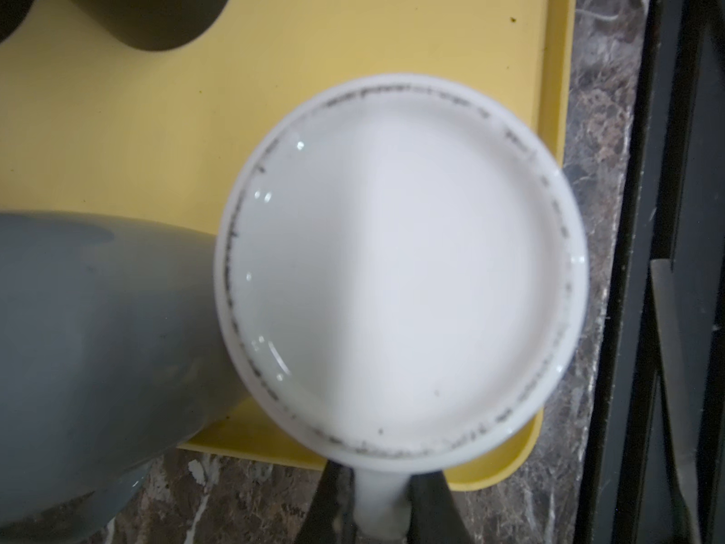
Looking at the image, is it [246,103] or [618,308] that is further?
[246,103]

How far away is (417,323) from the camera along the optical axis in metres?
0.060

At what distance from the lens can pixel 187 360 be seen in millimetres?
90

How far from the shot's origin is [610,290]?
132 millimetres

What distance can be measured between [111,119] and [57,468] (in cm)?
16.4

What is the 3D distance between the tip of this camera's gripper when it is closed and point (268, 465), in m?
0.086

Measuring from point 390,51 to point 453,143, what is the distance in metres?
0.113

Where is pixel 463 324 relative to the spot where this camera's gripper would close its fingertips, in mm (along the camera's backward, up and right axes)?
(35, 41, 15)

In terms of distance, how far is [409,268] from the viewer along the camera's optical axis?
6.0cm

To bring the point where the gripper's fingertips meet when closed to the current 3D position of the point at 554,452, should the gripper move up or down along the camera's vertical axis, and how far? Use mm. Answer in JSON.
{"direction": "down", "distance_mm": 26}

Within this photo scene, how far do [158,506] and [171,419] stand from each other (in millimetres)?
111

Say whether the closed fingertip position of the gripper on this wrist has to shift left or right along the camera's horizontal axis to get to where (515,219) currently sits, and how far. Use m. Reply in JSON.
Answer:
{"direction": "right", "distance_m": 0.024}

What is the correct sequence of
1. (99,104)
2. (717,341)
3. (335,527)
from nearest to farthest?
(335,527) → (717,341) → (99,104)

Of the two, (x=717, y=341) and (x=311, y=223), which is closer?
(x=311, y=223)

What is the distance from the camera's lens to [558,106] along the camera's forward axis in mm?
124

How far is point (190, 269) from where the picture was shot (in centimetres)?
9.9

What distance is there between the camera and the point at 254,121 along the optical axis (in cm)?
15.4

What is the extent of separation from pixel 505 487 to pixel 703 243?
0.135 meters

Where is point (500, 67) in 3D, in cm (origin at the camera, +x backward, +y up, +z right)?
(-13.7, 8.9, 6.4)

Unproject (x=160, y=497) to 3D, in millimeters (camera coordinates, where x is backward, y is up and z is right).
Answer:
(-160, -106, -101)

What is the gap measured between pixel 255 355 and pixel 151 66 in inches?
6.85

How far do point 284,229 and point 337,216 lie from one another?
1.1 centimetres

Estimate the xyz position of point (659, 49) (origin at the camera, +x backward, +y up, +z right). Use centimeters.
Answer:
(-12.9, 9.4, 13.5)

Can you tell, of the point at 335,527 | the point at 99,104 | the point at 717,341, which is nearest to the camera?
the point at 335,527

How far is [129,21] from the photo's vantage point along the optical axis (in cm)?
14.5

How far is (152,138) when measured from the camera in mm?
162

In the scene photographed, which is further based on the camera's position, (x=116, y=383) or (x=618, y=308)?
(x=618, y=308)
